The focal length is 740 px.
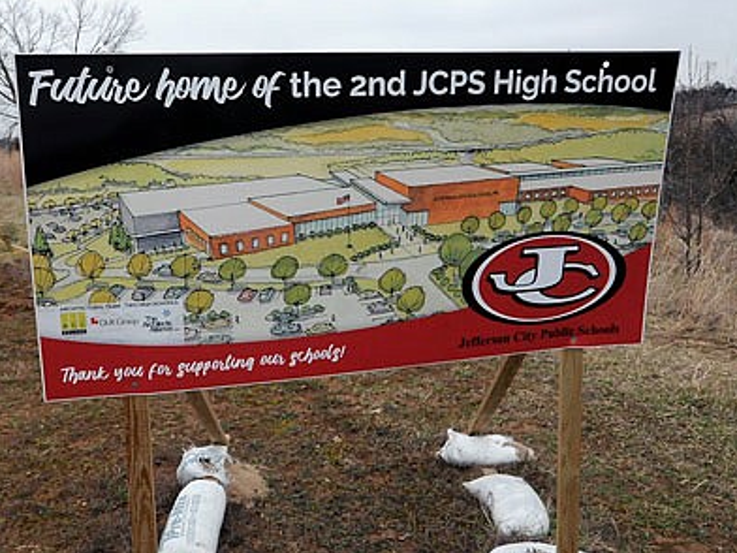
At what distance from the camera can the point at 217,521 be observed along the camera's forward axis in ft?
10.9

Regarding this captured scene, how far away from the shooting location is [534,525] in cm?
334

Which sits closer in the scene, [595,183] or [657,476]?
[595,183]

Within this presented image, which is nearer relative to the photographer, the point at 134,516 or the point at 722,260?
the point at 134,516

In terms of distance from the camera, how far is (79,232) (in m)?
2.13

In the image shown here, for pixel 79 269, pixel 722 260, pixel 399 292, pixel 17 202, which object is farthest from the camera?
pixel 17 202

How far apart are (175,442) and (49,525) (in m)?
1.03

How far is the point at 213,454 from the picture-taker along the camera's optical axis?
383cm

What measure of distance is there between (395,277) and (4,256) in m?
9.29

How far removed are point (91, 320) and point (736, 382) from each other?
4.75 meters

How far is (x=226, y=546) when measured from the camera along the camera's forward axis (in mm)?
3313

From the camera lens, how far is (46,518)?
12.1 ft

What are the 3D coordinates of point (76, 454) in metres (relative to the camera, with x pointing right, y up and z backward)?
(-1.73, -1.05, -4.40)

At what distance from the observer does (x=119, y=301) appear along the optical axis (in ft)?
7.29

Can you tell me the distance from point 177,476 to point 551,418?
2.41 m

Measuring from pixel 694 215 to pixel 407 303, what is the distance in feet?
34.0

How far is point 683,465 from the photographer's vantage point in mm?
4174

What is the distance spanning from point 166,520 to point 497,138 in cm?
243

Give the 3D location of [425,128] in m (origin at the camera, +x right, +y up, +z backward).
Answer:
(0.19, 0.48, -2.42)

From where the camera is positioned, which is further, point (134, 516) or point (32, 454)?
point (32, 454)

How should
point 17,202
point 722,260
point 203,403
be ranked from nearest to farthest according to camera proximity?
point 203,403, point 722,260, point 17,202

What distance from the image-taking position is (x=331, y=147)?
2361mm

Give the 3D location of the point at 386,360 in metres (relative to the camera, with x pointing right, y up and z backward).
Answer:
(0.06, -0.29, -2.60)
